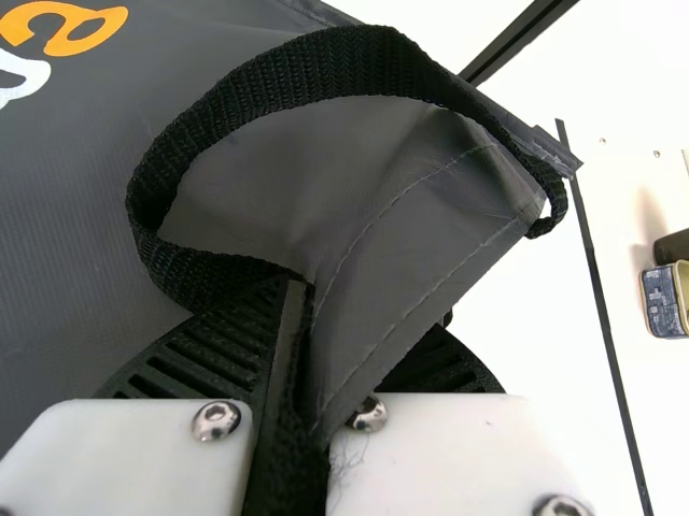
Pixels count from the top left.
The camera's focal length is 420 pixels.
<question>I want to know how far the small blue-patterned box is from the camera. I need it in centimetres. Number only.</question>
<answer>53</answer>
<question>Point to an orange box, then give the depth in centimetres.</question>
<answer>no orange box in this image</answer>
